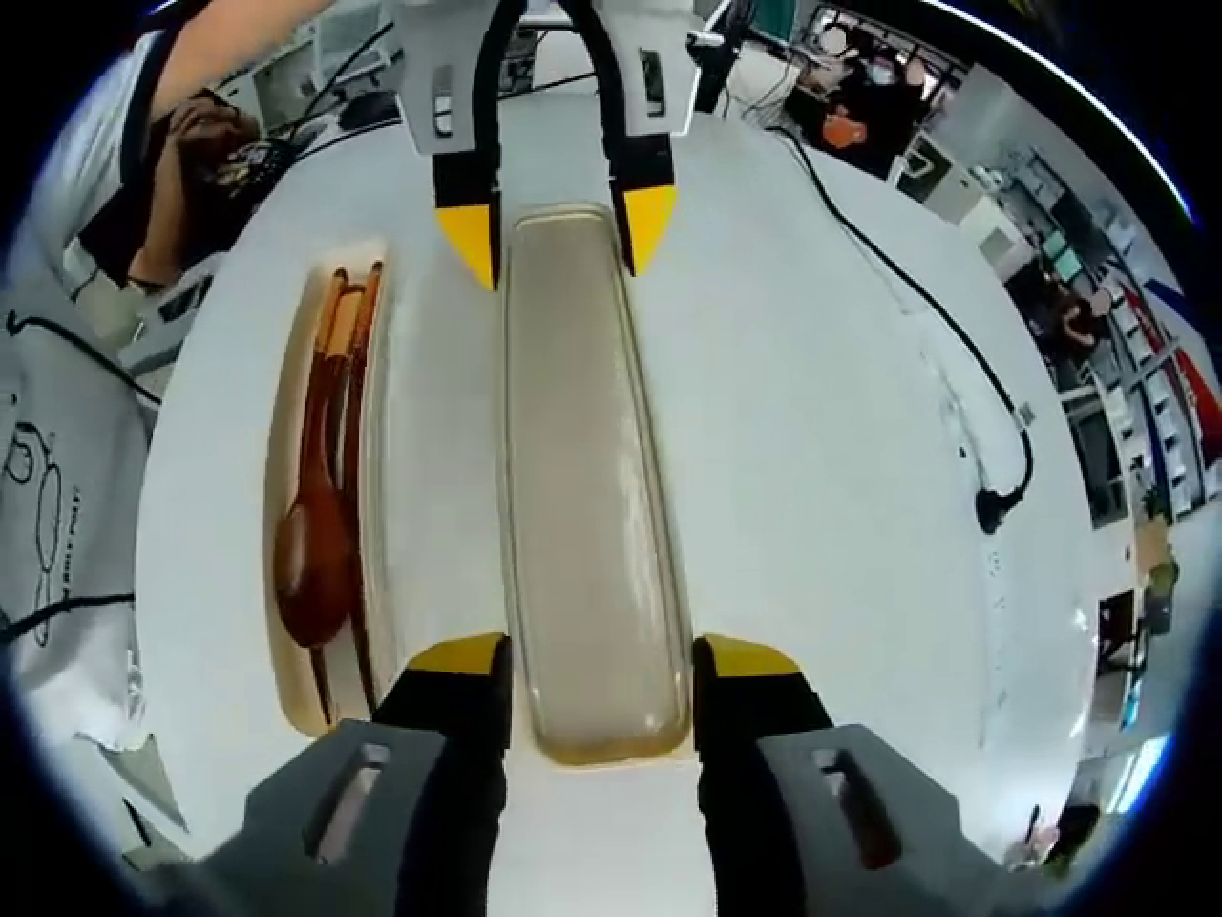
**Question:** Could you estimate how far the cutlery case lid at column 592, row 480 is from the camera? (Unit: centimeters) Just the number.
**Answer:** 13.5

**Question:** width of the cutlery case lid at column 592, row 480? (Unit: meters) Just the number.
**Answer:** 0.052

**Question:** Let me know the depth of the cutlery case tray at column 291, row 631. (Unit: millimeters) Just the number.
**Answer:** 103

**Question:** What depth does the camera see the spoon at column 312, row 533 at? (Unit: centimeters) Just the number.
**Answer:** 12.1

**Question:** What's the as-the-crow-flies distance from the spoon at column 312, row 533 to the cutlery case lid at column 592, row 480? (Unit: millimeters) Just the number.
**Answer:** 110

